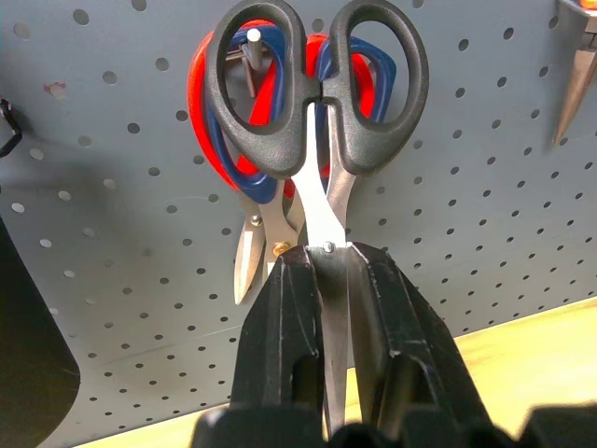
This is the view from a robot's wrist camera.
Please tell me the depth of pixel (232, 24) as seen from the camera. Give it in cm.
10.3
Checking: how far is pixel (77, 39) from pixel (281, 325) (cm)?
16.4
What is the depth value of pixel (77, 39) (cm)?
15.9
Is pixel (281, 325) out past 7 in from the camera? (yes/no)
no
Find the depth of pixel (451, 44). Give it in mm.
190
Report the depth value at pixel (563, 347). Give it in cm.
30.9
